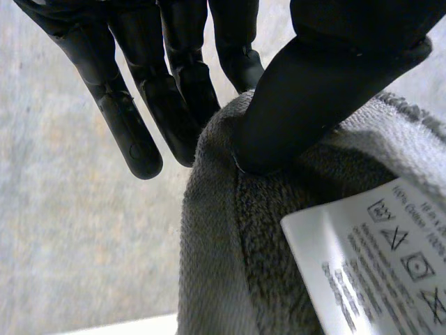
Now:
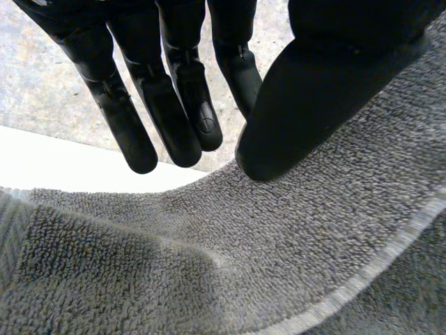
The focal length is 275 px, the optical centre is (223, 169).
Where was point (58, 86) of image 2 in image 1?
[134, 272]
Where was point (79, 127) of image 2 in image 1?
[160, 300]
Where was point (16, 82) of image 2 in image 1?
[99, 282]
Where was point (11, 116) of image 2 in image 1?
[101, 315]
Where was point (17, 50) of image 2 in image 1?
[94, 255]
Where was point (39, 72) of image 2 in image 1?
[116, 266]
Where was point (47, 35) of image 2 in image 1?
[115, 233]
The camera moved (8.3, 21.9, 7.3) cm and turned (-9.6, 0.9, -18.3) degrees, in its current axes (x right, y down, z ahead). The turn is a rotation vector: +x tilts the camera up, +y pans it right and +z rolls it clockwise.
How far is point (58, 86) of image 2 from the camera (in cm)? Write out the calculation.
Match in image 1: (134, 272)
Lens distortion: small
Corrected for the turn = (134, 272) rotated by (9.6, -0.9, 18.3) degrees = (113, 191)
Disparity in y = 191 - 86 = 105 px
Pixels from centre = 191 - 169 = 22 px
Depth = (focal length × move down - pixels from centre × move ahead) / disparity = (275 × 21.9 - 22 × 7.3) / 105 = (6022.5 - 160.6) / 105 = 5861.9 / 105 = 55.8 cm
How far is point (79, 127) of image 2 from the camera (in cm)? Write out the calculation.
Match in image 1: (160, 300)
Lens distortion: small
Corrected for the turn = (160, 300) rotated by (9.6, -0.9, 18.3) degrees = (130, 223)
Disparity in y = 223 - 127 = 96 px
Pixels from centre = 223 - 169 = 54 px
Depth = (focal length × move down - pixels from centre × move ahead) / disparity = (275 × 21.9 - 54 × 7.3) / 96 = (6022.5 - 394.2) / 96 = 5628.3 / 96 = 58.6 cm
